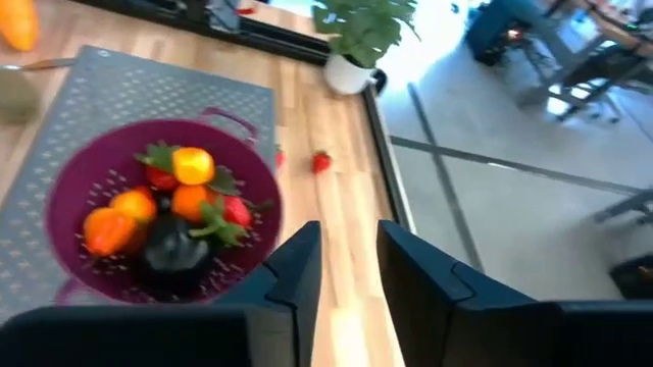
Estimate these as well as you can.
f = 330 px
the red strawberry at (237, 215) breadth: 1.8cm
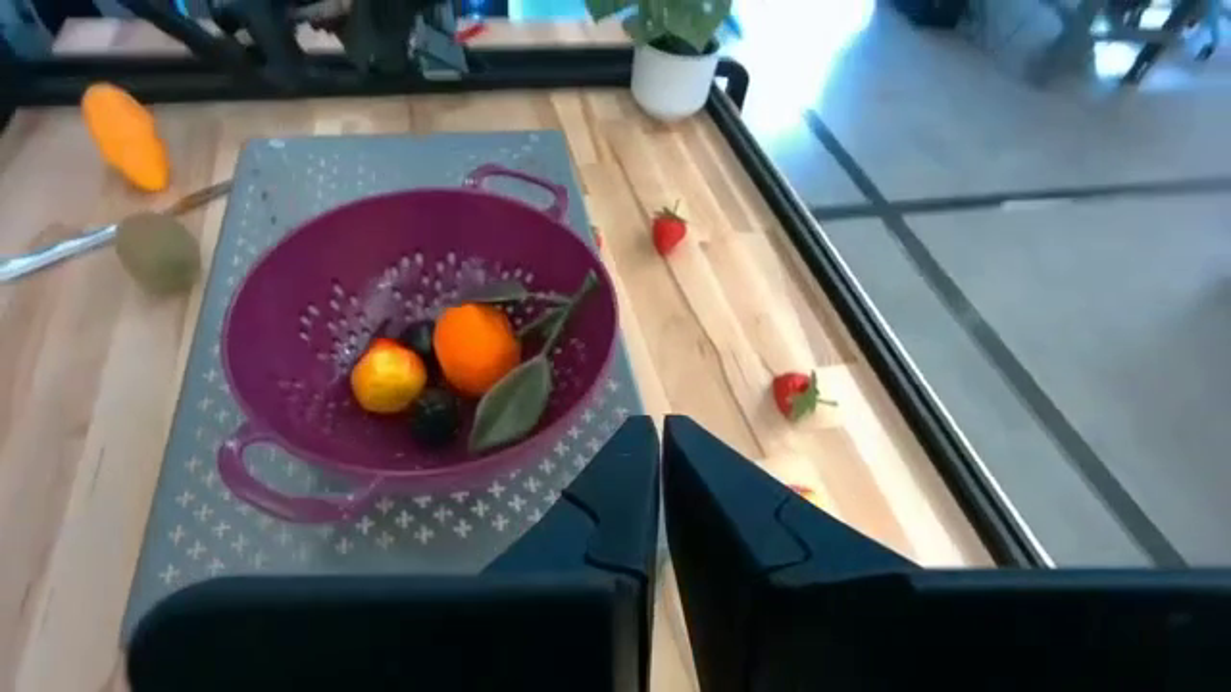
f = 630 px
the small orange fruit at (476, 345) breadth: 3.5cm
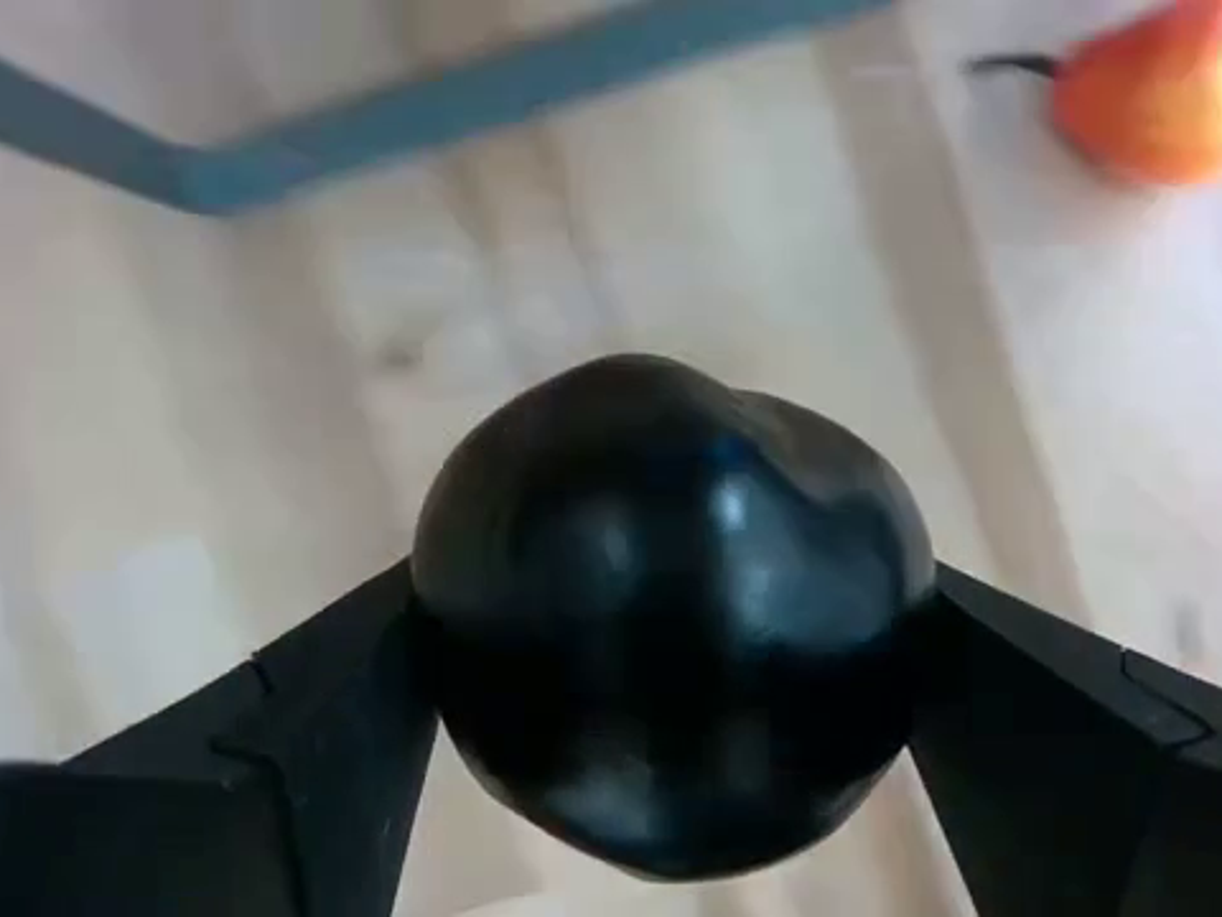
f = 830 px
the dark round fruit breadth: 5.6cm
